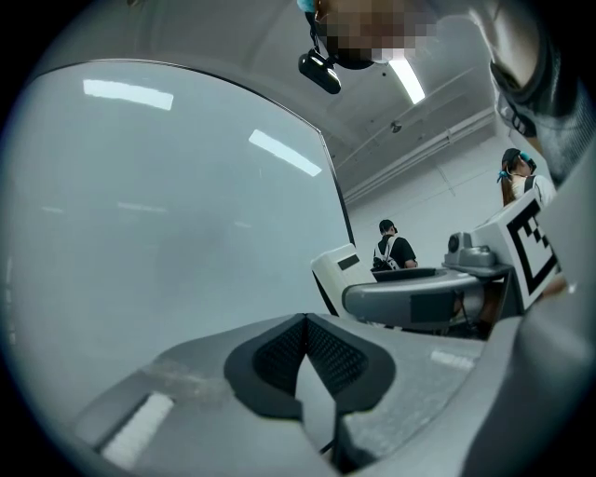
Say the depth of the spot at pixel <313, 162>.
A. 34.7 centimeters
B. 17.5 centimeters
A.
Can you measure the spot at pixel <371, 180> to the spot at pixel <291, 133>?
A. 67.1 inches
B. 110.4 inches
B.
